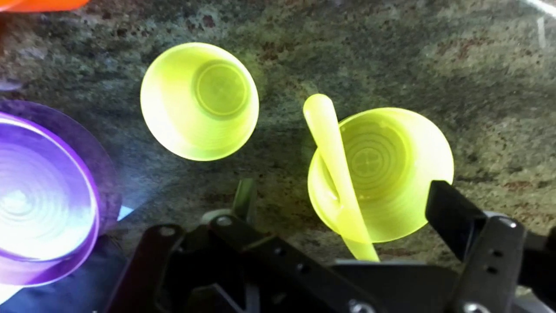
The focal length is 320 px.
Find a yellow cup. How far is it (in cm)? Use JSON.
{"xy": [200, 97], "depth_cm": 28.8}
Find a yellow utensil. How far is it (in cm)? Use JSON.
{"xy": [319, 112], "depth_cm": 23.6}
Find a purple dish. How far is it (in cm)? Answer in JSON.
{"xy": [49, 192], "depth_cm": 31.5}
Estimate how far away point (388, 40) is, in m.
0.27
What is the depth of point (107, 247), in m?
0.33
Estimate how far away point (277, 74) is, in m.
0.28
